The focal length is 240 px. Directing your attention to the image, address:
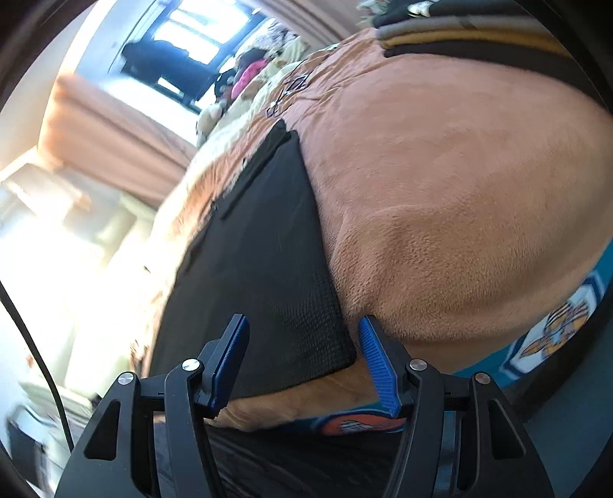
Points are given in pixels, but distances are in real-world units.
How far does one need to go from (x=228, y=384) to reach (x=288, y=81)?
1.104m

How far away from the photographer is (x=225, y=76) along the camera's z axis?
160.9 centimetres

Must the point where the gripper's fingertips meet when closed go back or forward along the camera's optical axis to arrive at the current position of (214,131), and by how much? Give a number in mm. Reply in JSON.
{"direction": "forward", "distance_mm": 1427}

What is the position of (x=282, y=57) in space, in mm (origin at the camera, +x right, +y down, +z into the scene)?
(-138, -1365, 1267)

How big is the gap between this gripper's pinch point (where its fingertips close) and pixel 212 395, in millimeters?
70

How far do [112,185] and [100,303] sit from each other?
1083mm

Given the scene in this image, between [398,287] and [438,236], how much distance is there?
0.036 meters

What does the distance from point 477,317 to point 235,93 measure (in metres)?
2.045

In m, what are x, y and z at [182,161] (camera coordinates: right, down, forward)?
(-0.874, -0.680, 1.528)

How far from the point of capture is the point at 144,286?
1130 millimetres

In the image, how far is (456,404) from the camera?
6.2 centimetres

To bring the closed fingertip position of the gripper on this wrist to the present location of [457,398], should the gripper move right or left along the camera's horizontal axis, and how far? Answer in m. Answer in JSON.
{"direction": "right", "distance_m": 0.054}

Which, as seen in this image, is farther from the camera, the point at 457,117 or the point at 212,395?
the point at 457,117

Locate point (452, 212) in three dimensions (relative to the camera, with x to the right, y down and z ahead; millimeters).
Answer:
(84, -24, 117)

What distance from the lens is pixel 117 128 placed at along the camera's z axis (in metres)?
1.213

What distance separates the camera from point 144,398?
0.063 m

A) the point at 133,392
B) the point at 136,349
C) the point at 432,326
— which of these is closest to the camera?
the point at 133,392

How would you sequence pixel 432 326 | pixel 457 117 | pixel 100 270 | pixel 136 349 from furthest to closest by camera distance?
pixel 100 270
pixel 136 349
pixel 457 117
pixel 432 326

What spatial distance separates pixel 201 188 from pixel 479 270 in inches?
50.06

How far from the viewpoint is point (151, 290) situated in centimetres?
107.5

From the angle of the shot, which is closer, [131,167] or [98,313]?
[98,313]

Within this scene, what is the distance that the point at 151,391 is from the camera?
0.223 ft

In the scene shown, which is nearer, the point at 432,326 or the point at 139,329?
the point at 432,326

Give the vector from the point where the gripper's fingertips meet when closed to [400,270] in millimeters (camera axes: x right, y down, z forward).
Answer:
(53, -28, -2)

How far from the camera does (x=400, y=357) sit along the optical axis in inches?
3.32

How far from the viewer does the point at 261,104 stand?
0.989 m

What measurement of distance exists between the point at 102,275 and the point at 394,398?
1.845 metres
